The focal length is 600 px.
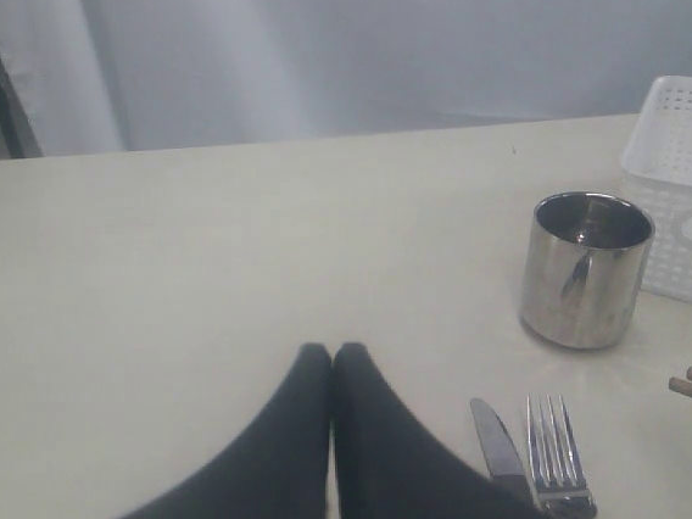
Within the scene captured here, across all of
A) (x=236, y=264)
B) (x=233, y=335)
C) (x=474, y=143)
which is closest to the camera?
(x=233, y=335)

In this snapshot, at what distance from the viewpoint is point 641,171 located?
48.3 cm

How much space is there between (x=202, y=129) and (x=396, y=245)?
1.397 ft

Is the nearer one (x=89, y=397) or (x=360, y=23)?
(x=89, y=397)

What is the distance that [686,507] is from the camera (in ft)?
0.982

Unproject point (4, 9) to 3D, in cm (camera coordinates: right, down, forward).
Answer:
(-39.9, -29.2, 69.1)

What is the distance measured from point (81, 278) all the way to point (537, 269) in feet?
1.139

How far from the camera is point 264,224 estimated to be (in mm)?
537

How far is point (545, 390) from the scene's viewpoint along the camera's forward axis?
362 millimetres

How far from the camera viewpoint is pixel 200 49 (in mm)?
746

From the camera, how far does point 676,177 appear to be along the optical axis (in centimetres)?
53.3

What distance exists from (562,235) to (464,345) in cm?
10.0

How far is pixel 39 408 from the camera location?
1.219 ft

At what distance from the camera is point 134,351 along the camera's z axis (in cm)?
40.7

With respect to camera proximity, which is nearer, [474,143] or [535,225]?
[535,225]

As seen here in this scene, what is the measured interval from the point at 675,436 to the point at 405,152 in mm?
405

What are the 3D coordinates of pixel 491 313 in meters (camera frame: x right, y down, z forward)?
(0.101, 0.038, 0.422)

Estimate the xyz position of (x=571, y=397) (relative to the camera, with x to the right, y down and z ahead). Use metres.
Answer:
(0.132, 0.081, 0.358)

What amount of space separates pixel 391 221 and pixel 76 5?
1.539ft

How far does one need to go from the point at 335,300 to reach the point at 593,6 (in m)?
0.546

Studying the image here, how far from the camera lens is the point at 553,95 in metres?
0.801

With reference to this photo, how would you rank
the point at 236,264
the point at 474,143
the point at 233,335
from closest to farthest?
1. the point at 233,335
2. the point at 236,264
3. the point at 474,143

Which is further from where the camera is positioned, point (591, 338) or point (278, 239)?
point (278, 239)
